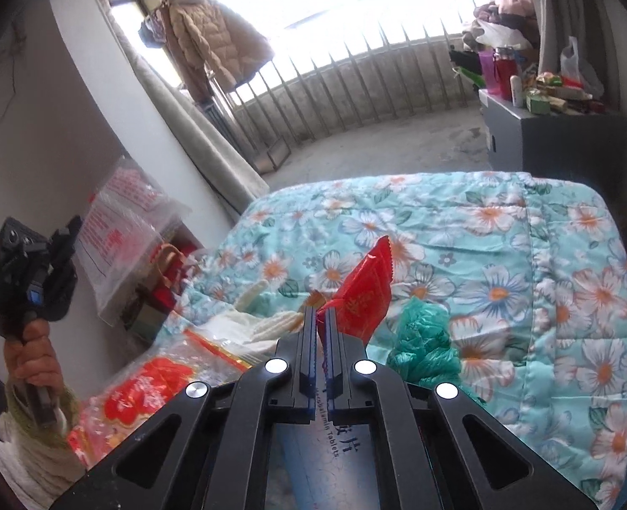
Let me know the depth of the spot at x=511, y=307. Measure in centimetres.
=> 16.4 centimeters
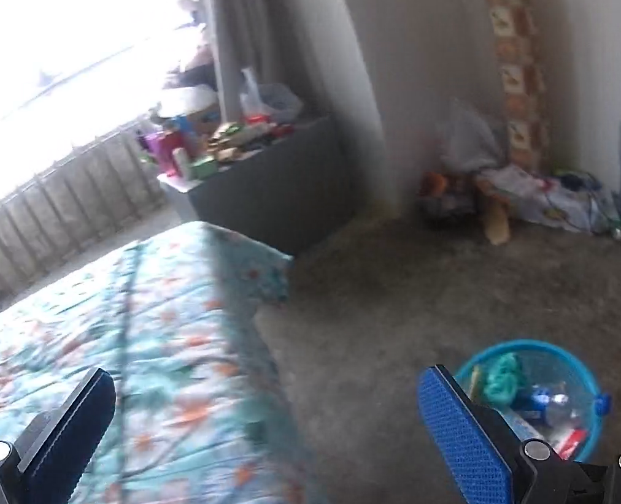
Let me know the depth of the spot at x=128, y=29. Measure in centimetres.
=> 192.8 centimeters
